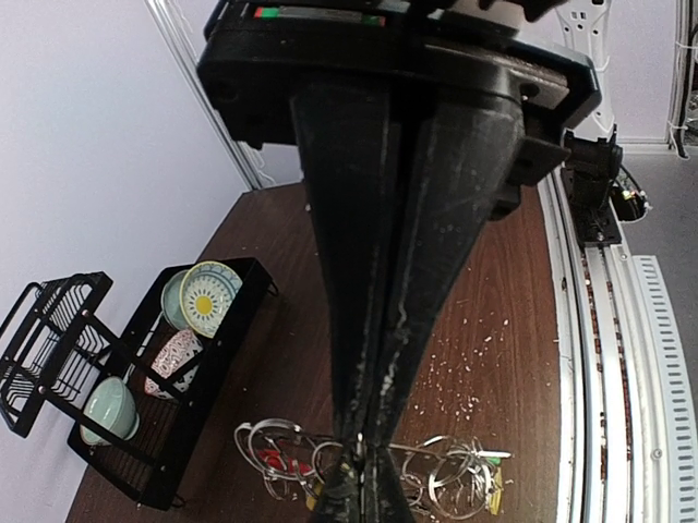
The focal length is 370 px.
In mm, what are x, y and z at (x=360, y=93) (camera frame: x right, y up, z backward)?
(0, 34, -64)

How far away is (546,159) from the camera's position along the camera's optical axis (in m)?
0.095

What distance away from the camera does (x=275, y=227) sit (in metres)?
0.748

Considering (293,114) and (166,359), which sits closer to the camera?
(293,114)

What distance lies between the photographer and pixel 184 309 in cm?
51.1

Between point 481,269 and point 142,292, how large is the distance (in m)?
0.626

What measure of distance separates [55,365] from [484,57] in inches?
16.42

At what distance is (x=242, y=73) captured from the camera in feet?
0.218

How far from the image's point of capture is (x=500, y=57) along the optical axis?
0.068 meters

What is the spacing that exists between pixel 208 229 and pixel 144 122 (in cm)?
29.5

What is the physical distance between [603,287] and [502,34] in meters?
0.458

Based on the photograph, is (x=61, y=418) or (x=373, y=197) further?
(x=61, y=418)

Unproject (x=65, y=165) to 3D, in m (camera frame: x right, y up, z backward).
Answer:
(-0.518, 0.189, -0.485)

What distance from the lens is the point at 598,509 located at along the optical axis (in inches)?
9.88

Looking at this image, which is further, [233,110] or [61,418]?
[61,418]

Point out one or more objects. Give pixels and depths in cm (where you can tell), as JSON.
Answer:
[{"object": "rack", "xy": [131, 436], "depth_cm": 46.0}, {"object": "keyring", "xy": [273, 458]}]

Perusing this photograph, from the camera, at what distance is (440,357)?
0.432 m

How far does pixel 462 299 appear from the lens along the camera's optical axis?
0.479m
